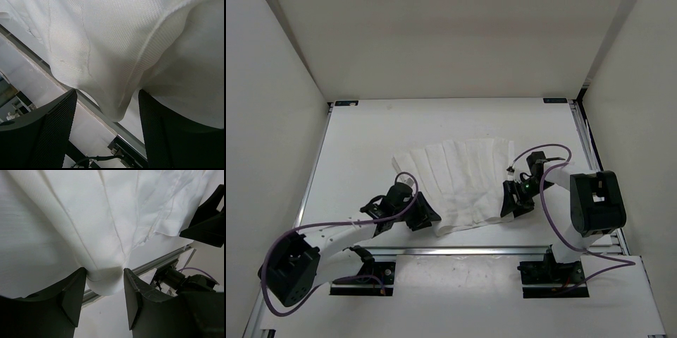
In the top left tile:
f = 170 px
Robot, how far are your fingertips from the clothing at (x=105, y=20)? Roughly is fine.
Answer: 7cm
